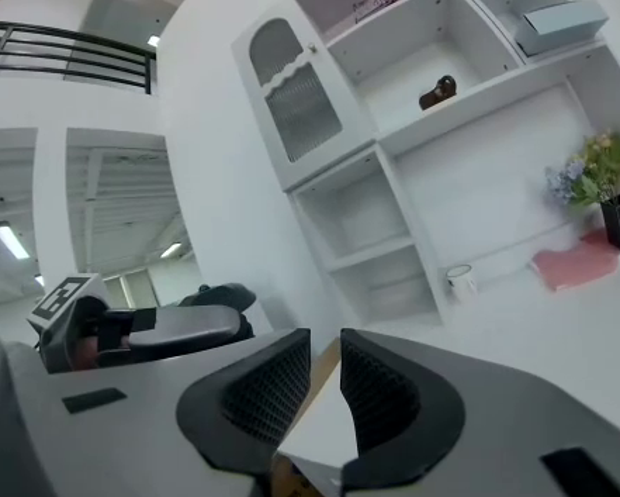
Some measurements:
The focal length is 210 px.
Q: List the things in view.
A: Gripper, white shelves, cabinet door, flowers, white cup, pink cloth-like item, small brown object, box, railing.
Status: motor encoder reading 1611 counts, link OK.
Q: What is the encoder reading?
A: The encoder reading is 1611 counts.
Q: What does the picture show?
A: A gripper's dark jaws in front of a white shelving unit holding a few small items, seen at a tilt.
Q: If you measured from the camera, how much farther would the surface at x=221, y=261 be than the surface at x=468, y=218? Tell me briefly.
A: That's about 2.5 ft.
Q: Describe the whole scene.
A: A tilted view looks past a gripper's jaws at white shelves with a cabinet door, a small brown object and a pale box. A pot of flowers, a white cup and a flat pink item sit on the white surface to the right. On the left are another gripper-like device with a black-and-white marker, a black railing and ceiling lights.
